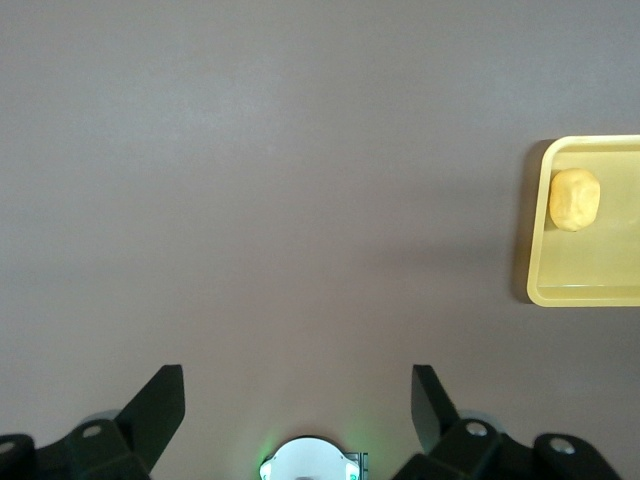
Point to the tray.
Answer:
(581, 292)
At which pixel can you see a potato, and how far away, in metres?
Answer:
(573, 198), 0.55 meters
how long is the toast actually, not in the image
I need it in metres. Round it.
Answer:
Toast not found.
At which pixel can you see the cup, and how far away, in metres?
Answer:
No cup in this image.
